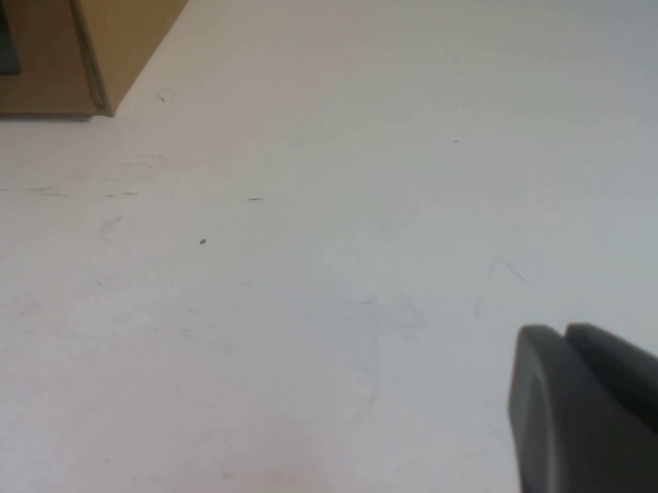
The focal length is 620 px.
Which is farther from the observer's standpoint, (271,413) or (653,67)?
(653,67)

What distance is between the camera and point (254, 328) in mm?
307

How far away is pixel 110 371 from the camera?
289mm

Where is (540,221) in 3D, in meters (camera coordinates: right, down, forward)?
(0.129, -0.019, 0.366)

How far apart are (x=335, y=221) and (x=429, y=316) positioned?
3.58 inches

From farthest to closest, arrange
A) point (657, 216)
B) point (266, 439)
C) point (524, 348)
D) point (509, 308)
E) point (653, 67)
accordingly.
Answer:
point (653, 67) → point (657, 216) → point (509, 308) → point (266, 439) → point (524, 348)

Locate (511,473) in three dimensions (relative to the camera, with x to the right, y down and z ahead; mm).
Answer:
(75, 87, 247)

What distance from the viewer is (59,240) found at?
0.36 metres

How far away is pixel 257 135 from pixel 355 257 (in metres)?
0.15

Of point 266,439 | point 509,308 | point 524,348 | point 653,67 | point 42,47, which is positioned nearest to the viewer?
point 524,348

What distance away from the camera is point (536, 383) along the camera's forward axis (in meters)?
0.10

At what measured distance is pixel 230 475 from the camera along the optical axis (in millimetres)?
248

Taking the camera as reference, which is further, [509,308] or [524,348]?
[509,308]

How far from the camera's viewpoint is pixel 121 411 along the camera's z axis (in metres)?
0.27

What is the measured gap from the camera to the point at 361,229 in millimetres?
364

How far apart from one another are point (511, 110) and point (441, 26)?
0.17 m

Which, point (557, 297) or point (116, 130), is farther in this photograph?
point (116, 130)

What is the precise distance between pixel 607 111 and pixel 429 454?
328 millimetres

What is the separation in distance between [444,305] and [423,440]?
0.08 meters

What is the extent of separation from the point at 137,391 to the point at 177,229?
11.6 cm

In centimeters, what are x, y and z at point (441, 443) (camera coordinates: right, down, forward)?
(5.0, 7.8, 25.7)

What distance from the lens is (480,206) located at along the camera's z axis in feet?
1.24

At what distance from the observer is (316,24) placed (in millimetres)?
606
